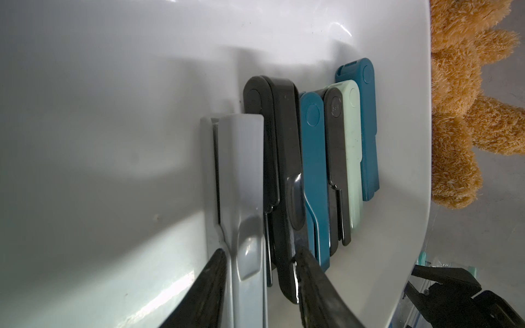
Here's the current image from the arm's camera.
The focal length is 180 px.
In the image, the sideways direction away from the grey pliers at (241, 176) for the gripper is right.
best vertical move in the frame to get away from the grey pliers at (241, 176): down
The sideways direction that takes the gripper toward the black stapler at (284, 128) is right.
